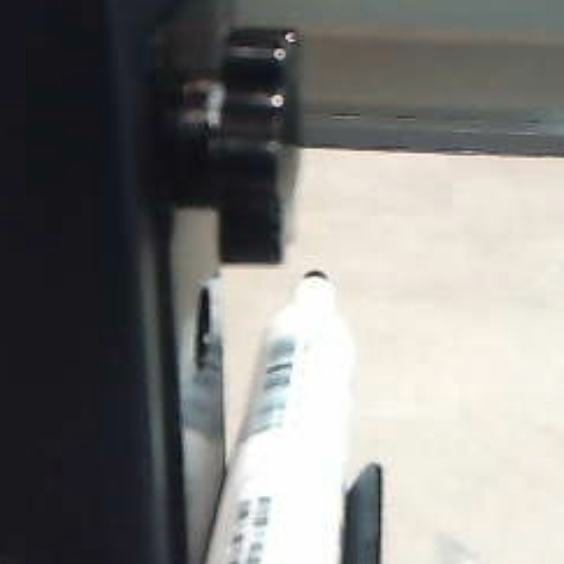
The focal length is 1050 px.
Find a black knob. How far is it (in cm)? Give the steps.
Position in the image: (242, 114)
Opposite edges: (237, 29), (237, 261)
Size in pixels = 261 - 29 = 232 px
True size: about 2.1 cm
Depth = focal length * true size / size in pixels = 1050 * 2.1 / 232 = 9.5 cm
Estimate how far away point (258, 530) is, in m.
0.112
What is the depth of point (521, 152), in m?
2.226
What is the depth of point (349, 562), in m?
0.115
